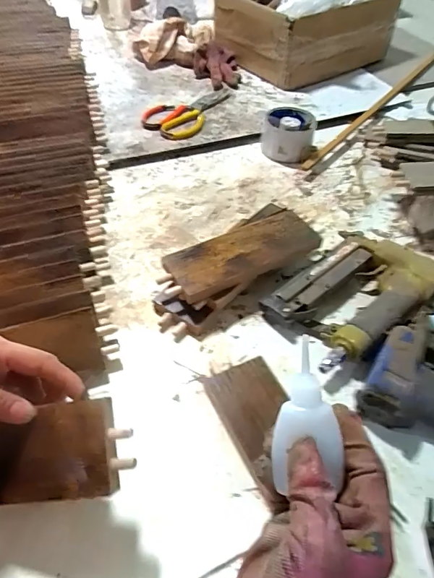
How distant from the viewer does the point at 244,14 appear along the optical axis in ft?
2.725

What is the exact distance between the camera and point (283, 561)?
0.202 metres

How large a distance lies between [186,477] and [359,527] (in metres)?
0.172

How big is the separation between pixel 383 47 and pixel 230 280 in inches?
29.77

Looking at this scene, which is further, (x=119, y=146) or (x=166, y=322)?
(x=119, y=146)

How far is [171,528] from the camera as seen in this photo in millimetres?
327

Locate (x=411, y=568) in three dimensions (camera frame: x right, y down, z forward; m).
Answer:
(0.148, 0.214, 0.319)

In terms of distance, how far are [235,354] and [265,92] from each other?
615 millimetres

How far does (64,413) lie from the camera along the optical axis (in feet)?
0.952

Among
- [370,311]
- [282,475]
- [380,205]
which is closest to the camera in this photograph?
[282,475]

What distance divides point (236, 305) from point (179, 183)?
260 mm

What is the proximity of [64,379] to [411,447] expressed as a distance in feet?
1.016

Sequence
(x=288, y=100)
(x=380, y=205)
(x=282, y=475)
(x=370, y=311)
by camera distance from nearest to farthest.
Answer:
(x=282, y=475) → (x=370, y=311) → (x=380, y=205) → (x=288, y=100)

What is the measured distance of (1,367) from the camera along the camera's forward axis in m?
0.287

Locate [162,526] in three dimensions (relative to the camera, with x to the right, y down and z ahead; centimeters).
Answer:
(-4.3, 18.7, 32.8)

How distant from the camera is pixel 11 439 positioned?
291 mm

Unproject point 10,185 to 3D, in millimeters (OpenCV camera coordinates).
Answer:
(-264, -133, 533)

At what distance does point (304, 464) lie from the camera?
23.1 centimetres

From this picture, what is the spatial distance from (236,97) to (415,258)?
1.674 feet

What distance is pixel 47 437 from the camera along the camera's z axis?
0.288 m

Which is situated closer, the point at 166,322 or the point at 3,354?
the point at 3,354

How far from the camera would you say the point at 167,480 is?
35.3 cm
